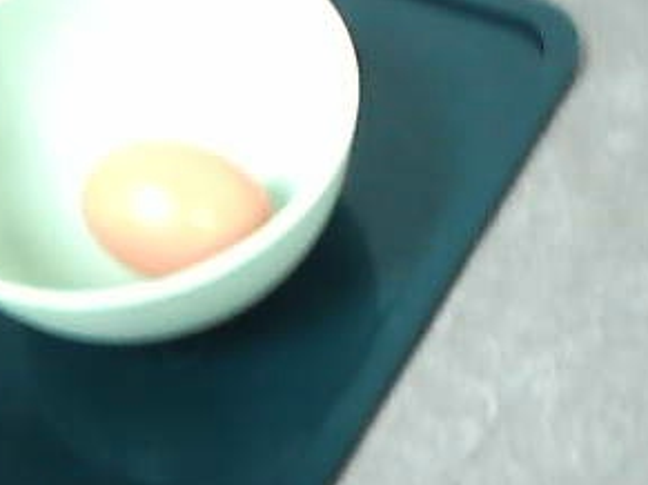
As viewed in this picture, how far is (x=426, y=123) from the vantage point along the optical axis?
0.347 m

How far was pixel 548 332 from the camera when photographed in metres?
0.300

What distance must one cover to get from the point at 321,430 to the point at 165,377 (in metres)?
0.053

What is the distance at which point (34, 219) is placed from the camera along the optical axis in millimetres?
319

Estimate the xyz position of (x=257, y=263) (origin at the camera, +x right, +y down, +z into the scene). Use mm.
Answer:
(-17, 5, 261)

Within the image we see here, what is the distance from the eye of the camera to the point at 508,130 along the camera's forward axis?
33.9 centimetres

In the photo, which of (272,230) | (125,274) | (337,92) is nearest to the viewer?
(272,230)

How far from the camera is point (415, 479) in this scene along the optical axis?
0.910 ft

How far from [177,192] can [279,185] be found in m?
0.043

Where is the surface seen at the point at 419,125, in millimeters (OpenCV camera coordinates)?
(32, -39, 347)

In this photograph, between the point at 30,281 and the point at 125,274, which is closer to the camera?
the point at 30,281

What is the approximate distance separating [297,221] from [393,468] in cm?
7.7

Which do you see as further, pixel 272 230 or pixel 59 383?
pixel 59 383

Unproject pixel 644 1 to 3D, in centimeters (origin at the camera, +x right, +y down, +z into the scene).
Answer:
(11.4, -8.5, 37.4)

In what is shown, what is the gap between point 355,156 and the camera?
34.3cm

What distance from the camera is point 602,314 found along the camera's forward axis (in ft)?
0.991

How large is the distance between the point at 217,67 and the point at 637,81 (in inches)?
5.61

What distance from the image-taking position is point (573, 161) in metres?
0.336

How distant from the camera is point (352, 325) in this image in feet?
0.998

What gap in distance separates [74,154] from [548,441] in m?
0.177

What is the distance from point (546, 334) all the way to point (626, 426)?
0.036 metres

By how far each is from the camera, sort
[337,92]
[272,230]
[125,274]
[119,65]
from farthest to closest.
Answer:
[119,65]
[125,274]
[337,92]
[272,230]

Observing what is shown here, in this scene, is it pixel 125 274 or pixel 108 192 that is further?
pixel 125 274
